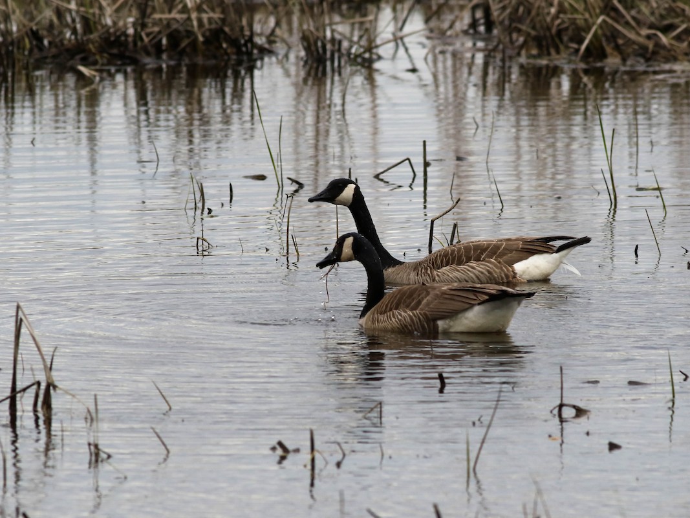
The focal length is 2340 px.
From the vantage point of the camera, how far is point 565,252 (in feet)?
68.3

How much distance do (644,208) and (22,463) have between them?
14.6 meters

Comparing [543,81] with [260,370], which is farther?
[543,81]

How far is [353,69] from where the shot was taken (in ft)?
178

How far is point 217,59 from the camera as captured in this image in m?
55.4

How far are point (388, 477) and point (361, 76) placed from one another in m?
40.7

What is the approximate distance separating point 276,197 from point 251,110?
1293 cm

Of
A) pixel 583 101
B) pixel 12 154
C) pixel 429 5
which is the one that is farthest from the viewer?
pixel 429 5

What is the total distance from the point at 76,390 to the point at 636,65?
123 feet

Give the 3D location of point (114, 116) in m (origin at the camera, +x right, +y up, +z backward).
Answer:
(-4.01, 2.48, -40.83)

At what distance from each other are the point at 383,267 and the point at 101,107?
68.8 ft

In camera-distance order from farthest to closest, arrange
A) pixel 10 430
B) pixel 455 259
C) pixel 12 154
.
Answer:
pixel 12 154 > pixel 455 259 > pixel 10 430

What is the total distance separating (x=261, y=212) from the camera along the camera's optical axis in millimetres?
26896

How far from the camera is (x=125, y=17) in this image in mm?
50212

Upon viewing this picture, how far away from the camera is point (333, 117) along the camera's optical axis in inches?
1547

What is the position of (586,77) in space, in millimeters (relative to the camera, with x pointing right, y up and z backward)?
(4975, 3731, -48194)

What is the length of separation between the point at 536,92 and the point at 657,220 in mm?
19814

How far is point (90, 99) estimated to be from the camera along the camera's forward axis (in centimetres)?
4496

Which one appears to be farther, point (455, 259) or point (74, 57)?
point (74, 57)

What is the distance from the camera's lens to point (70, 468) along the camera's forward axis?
11.8 metres

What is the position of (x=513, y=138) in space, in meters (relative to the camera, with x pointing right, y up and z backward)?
(2.48, 1.76, -34.39)

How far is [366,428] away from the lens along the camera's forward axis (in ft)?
41.9

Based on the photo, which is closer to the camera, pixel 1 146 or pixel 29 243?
pixel 29 243
